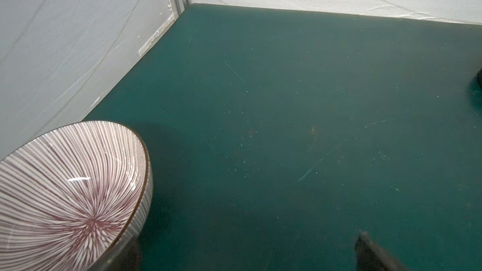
What's the approach distance from the fingertips to the bowl located at column 20, row 209, in cm?
5.5

Estimate how far the bowl located at column 20, row 209 sits to the left or right of the gripper tips. Answer in cm. Positive means left.
16.5

